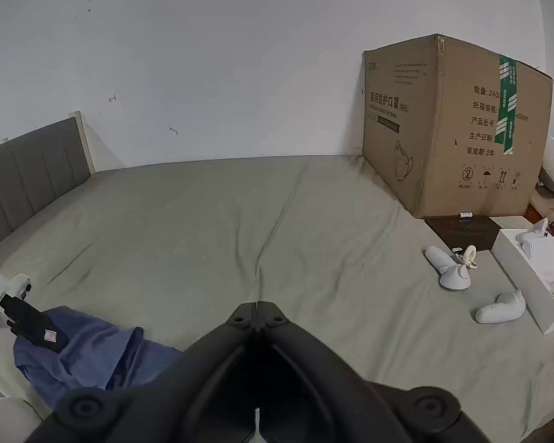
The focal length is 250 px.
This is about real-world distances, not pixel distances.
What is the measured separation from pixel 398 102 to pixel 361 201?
35.6cm

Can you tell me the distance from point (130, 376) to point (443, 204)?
2.706 feet

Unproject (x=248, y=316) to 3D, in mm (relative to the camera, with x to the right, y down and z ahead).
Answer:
(-12, 40, 100)

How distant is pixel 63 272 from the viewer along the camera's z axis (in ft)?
1.55

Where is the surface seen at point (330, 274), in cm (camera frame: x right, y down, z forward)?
(10.7, 10.5, 48.9)

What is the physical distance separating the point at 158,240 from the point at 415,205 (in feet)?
2.36

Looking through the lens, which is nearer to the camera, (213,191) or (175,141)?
(213,191)

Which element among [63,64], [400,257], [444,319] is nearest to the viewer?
[444,319]

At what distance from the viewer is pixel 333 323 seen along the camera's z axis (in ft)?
1.28

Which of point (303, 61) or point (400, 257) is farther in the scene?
point (303, 61)

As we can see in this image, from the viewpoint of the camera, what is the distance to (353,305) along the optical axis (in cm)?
41.8

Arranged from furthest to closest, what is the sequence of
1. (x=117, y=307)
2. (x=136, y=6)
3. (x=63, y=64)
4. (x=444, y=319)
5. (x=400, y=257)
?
(x=63, y=64), (x=136, y=6), (x=400, y=257), (x=117, y=307), (x=444, y=319)

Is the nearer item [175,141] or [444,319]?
[444,319]

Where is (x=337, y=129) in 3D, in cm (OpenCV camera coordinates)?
(29.8, -43.3, 112.4)

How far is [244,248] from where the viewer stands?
0.57 m

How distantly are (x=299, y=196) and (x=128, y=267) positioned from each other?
0.54 meters

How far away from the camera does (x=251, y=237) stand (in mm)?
600

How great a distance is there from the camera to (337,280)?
1.546ft

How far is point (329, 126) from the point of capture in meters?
1.12

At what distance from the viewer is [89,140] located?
112.5cm

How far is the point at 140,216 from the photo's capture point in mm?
712

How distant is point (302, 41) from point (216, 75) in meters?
0.42

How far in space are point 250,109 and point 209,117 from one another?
0.20 metres
